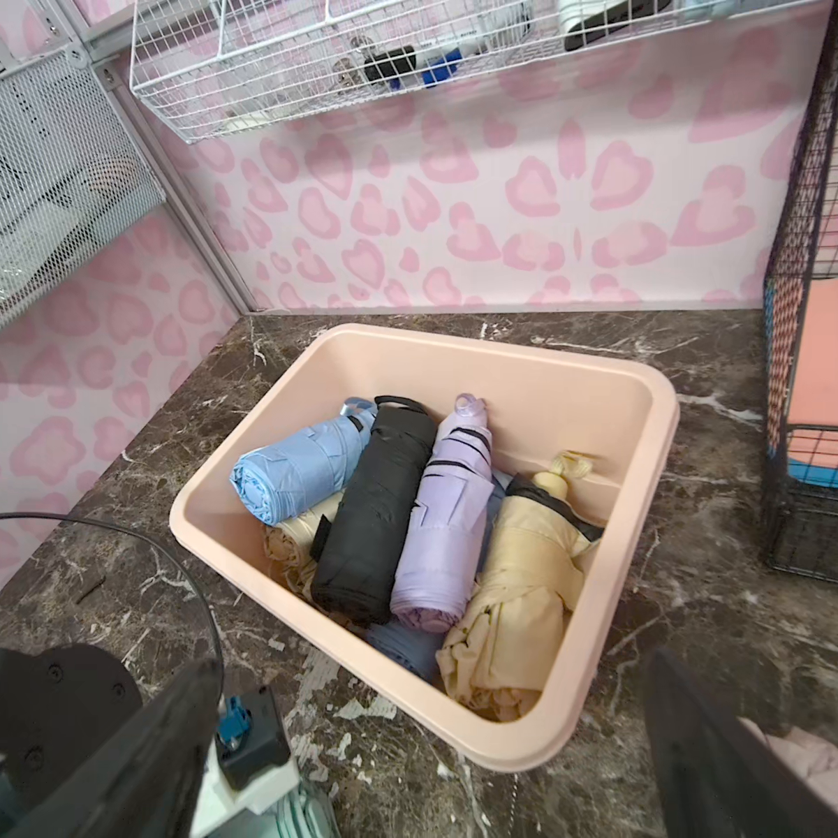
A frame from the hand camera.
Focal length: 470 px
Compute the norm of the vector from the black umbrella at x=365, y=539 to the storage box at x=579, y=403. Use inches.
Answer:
~6.8 inches
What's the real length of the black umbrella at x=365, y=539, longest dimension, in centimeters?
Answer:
~17.6 centimeters
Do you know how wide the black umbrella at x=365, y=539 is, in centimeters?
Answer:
~5.2 centimeters
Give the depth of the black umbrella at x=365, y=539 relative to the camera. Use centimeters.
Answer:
~33.0 centimeters
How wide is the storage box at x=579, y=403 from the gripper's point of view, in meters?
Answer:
~0.220 meters
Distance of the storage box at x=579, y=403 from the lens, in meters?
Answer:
~0.318 meters
